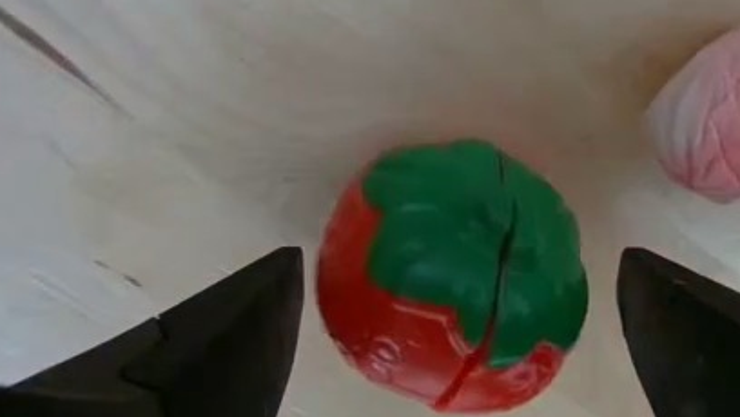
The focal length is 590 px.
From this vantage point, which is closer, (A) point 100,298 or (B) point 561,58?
(B) point 561,58

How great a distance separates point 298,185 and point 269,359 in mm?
31

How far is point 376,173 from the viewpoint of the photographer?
8.8 centimetres

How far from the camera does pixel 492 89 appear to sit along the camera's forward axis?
92 mm

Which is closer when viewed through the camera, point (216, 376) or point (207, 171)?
point (216, 376)

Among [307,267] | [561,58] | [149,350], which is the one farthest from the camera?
[307,267]

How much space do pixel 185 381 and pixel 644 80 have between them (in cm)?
7.7

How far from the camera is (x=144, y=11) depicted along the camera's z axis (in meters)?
0.096

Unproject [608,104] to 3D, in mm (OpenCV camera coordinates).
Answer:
(38, -17, 90)

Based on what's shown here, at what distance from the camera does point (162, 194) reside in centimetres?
11.0

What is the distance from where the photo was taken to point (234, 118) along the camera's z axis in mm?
101

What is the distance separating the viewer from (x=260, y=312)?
8.5 centimetres

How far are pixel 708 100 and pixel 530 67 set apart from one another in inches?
1.08

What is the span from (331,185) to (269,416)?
0.038 meters

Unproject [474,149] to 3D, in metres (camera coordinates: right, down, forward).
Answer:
(0.016, -0.009, 0.090)

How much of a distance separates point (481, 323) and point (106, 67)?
7.5 cm

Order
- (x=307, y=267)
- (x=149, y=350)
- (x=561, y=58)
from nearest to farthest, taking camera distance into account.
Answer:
1. (x=149, y=350)
2. (x=561, y=58)
3. (x=307, y=267)

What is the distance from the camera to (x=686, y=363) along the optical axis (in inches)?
3.24

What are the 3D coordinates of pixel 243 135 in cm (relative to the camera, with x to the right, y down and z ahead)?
(-2.2, -1.3, 10.3)

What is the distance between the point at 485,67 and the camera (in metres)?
0.091

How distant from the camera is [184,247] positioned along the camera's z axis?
0.376 ft

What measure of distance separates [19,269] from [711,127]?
13.1 cm

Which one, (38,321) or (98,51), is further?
(38,321)
